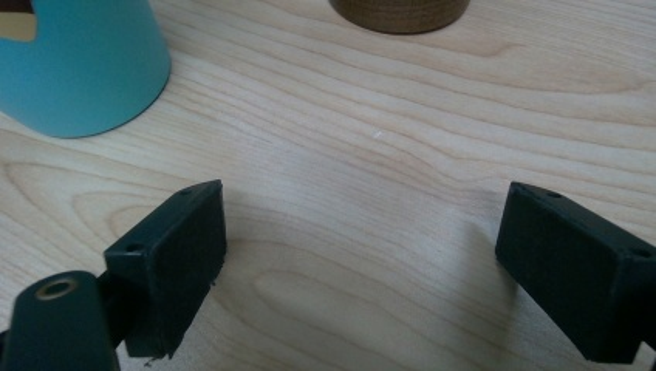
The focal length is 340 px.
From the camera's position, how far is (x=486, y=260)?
0.322ft

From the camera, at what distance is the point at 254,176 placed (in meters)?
0.112

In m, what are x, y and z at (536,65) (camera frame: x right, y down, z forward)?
(0.084, -0.049, 0.134)

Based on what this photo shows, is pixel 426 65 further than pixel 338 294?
Yes

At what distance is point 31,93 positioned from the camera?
0.322 feet

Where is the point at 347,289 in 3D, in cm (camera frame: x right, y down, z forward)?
(0.6, 2.9, 9.5)

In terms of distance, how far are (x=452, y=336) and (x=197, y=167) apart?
0.306 feet

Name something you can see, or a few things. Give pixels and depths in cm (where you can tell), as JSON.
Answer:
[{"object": "teal cup", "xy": [79, 65], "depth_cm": 9.8}, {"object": "brown cup", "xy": [398, 14]}]

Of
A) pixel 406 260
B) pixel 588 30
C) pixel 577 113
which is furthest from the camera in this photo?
pixel 588 30

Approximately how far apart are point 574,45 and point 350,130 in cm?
10.5

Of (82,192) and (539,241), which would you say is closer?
(539,241)

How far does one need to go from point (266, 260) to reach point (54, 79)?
8.1 centimetres

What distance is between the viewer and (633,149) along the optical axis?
11.5 centimetres

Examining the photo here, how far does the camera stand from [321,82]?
0.130 meters

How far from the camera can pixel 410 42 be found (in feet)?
0.461

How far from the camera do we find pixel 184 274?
68 millimetres

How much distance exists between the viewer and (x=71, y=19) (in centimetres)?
9.0
